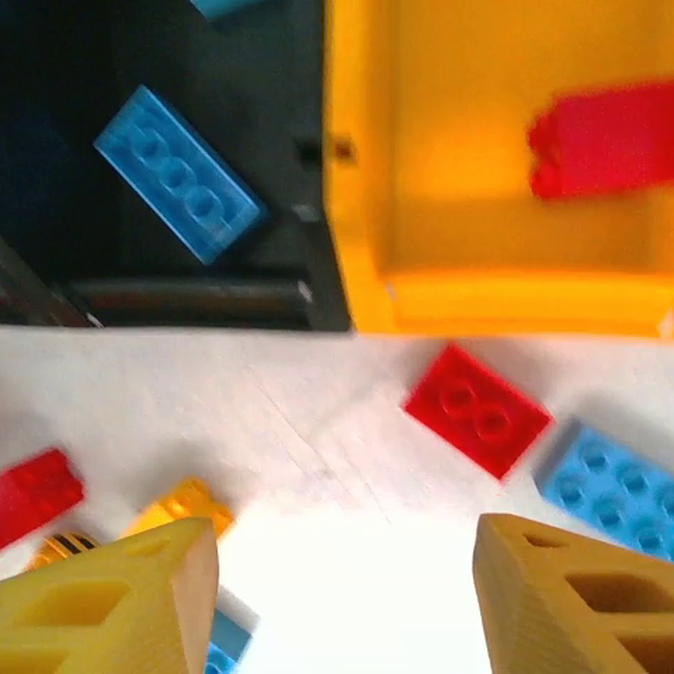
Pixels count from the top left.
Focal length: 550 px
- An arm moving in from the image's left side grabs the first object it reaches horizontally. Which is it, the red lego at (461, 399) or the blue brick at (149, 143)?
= the blue brick
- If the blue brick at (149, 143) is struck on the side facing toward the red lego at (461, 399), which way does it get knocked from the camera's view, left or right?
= left
